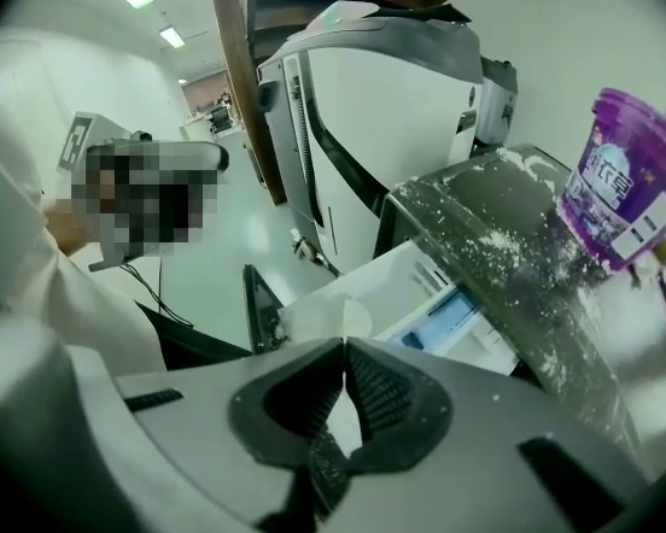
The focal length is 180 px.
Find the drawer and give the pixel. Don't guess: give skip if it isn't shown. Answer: <455, 303>
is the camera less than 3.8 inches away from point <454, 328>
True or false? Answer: false
